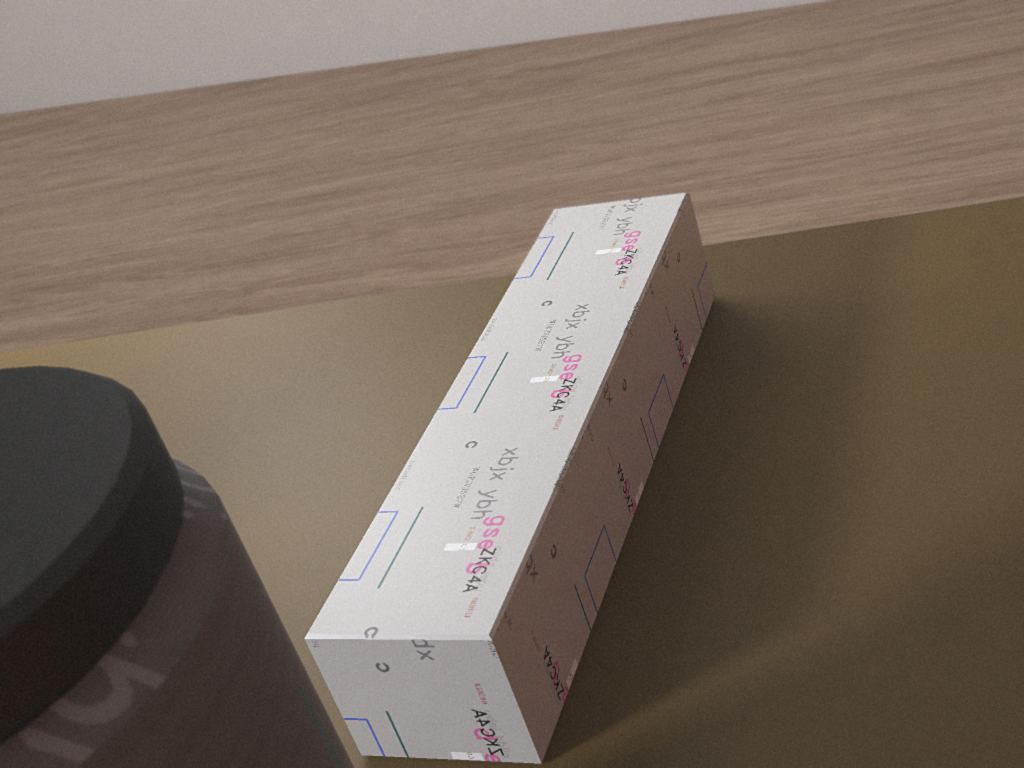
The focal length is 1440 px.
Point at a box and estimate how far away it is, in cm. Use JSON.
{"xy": [519, 494], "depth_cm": 34.4}
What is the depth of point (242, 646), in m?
0.195
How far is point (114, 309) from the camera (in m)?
2.333
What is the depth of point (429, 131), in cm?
259.5
